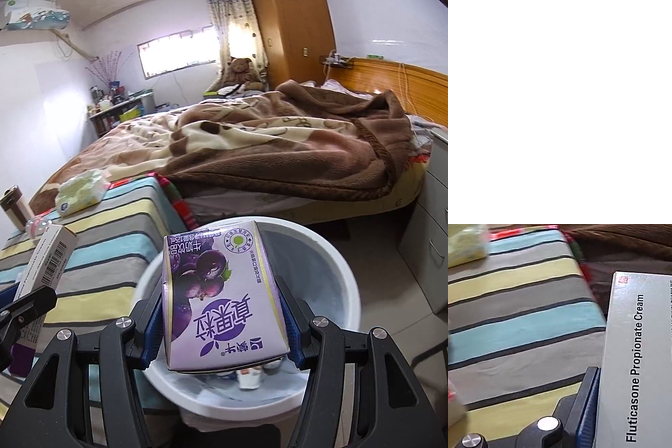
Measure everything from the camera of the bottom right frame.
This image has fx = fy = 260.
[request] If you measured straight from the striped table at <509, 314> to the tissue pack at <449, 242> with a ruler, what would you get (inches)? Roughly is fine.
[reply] 7 in
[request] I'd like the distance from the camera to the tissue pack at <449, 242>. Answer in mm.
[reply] 375 mm
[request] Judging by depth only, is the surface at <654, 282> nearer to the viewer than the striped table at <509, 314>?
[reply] yes
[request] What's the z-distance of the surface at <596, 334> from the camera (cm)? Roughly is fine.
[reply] 27 cm
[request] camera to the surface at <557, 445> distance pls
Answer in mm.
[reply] 79 mm
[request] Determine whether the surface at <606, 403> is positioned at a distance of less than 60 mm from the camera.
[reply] no
